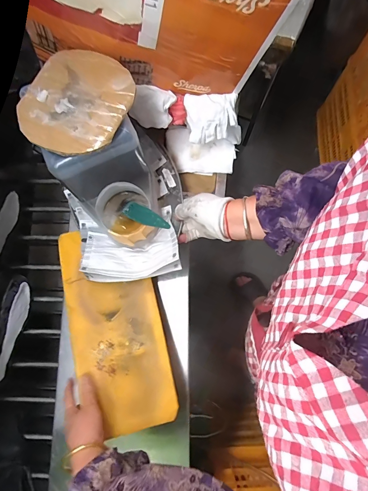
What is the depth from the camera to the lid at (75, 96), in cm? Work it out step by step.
Edges: (17, 104), (132, 104)
Physical size across the line of sight ≈ 15.5 cm
Size in pixels = 132 - 17 = 115 px
Focal length ≈ 290 px
Distance from the camera = focal length * physical size / size in pixels = 290 * 15.5 / 115 = 39.1 cm
